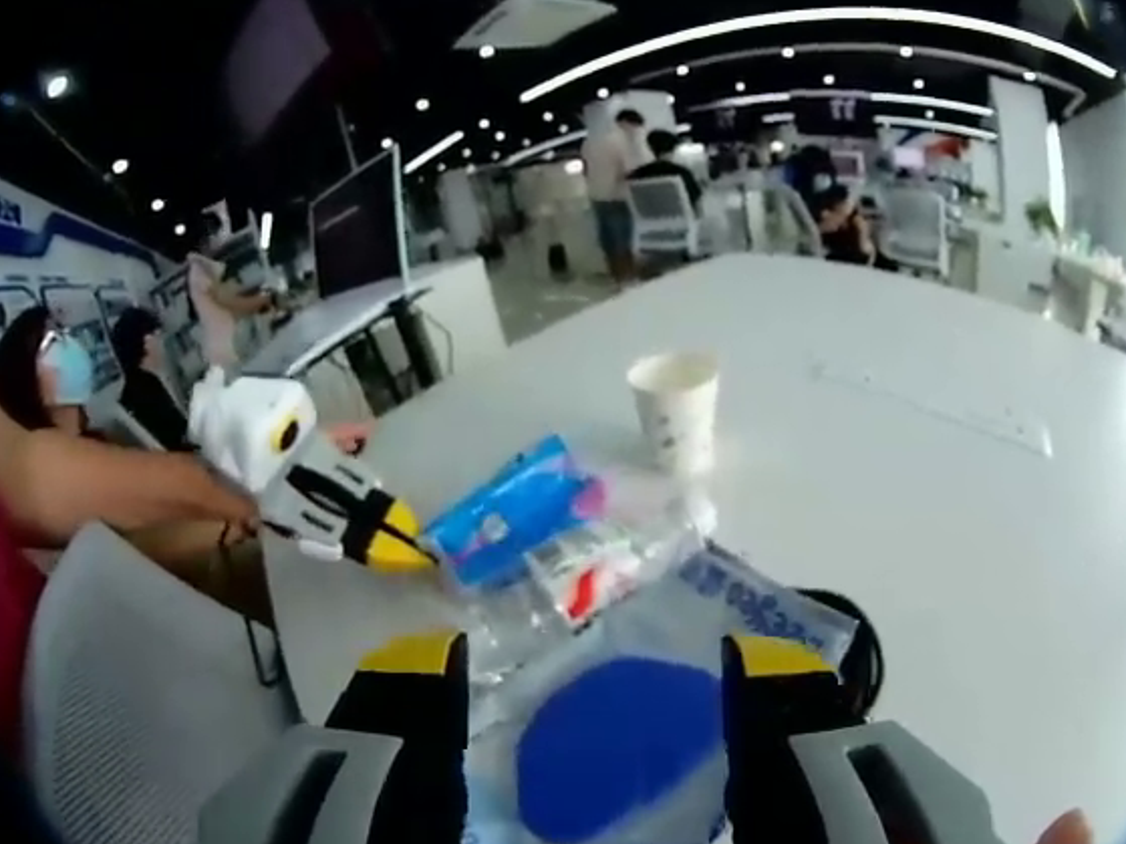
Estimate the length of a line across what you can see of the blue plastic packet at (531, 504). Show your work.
True span ≈ 11.3 cm
Opposite edges: (451, 568), (578, 469)
Span in pixels = √((578 - 451)² + (568 - 469)²) = 161 px
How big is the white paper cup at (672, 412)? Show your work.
True span ≈ 9.9 cm
Opposite edges: (672, 353), (672, 474)
Span in pixels = 474 - 353 = 121 px
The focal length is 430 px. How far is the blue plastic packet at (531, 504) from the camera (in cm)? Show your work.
Distance = focal length × true span / span in pixels = 430 × 11.3 / 161 = 30.2 cm
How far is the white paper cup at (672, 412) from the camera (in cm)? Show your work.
Distance = focal length × true span / span in pixels = 430 × 9.9 / 121 = 35.2 cm
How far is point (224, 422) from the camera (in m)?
0.19
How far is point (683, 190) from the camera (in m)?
2.31
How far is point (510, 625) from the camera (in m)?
0.21
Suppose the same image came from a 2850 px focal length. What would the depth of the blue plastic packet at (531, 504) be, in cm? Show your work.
Distance = focal length × true span / span in pixels = 2850 × 11.3 / 161 = 200.0 cm
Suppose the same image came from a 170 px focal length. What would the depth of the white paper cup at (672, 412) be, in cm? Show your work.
Distance = focal length × true span / span in pixels = 170 × 9.9 / 121 = 13.9 cm
